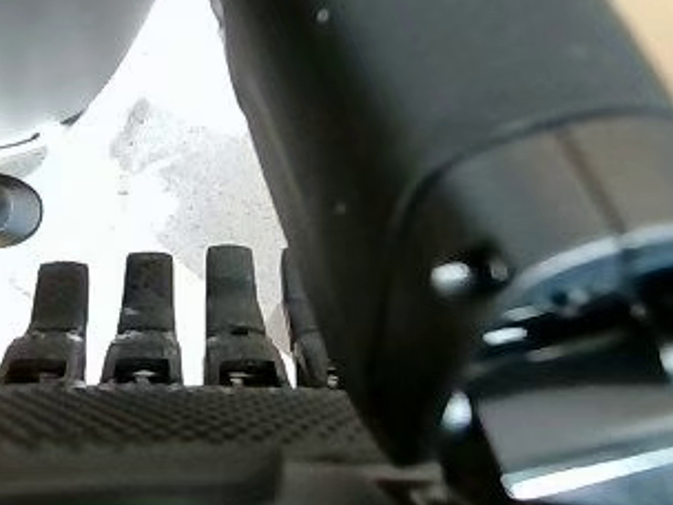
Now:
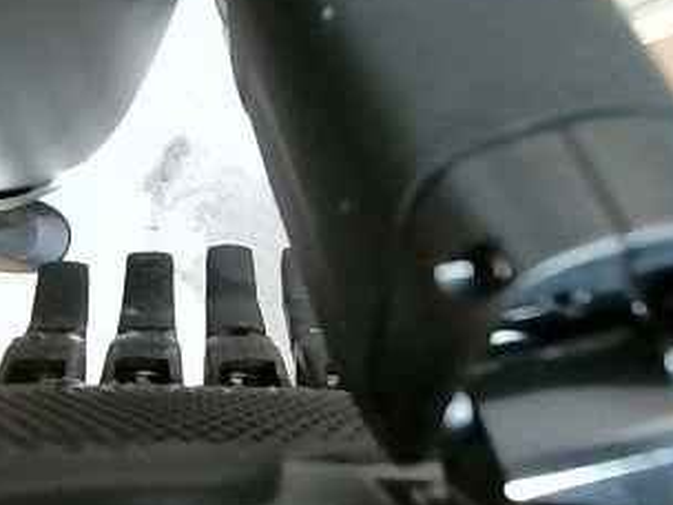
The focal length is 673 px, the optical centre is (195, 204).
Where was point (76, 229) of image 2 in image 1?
[45, 202]
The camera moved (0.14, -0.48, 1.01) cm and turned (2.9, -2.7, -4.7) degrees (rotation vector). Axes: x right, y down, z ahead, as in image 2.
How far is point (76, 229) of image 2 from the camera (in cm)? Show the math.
Match in image 1: (45, 202)
Lens distortion: small
Without the rotation = (45, 202) rotated by (-2.9, 2.7, 4.7) degrees = (77, 225)
Shift in y = 225 - 229 = -4 px, too small to triangulate
Estimated depth ~ 54.0 cm
